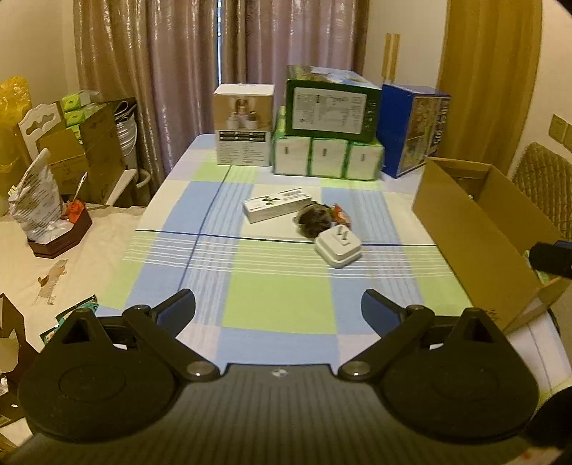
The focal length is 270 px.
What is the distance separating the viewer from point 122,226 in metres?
0.860

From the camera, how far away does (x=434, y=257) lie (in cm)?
43.0

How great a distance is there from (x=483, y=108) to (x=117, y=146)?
1.665 metres

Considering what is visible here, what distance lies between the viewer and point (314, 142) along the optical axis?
56.1cm

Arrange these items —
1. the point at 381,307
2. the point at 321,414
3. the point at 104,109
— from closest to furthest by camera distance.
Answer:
the point at 321,414
the point at 381,307
the point at 104,109

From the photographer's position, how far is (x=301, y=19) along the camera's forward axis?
44.06 inches

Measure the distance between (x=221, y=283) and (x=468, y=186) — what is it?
56.9 centimetres

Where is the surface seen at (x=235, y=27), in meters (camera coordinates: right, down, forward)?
(-0.240, -1.085, 1.146)

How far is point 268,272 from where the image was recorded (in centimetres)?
40.0

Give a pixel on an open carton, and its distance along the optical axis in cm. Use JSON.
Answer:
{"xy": [476, 231], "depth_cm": 33.7}

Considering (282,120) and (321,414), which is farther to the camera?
(282,120)

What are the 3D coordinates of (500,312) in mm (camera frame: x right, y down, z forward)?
(323, 125, 275)

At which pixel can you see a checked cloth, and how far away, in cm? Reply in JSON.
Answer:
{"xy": [250, 257], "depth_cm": 42.1}

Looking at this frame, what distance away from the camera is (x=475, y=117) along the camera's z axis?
2.294 ft

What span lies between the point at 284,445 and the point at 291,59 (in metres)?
1.578

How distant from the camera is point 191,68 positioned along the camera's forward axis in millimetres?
1290

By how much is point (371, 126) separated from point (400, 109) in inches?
3.79

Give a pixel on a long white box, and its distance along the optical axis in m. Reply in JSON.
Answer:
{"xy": [277, 203], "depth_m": 0.487}

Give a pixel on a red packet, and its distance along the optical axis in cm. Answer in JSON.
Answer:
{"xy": [340, 216], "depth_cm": 46.9}

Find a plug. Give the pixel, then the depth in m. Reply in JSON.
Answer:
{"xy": [337, 248], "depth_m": 0.407}

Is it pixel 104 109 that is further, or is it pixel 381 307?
pixel 104 109

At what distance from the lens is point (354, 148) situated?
56.3 centimetres

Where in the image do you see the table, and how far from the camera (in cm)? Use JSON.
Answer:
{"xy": [279, 308], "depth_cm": 35.0}
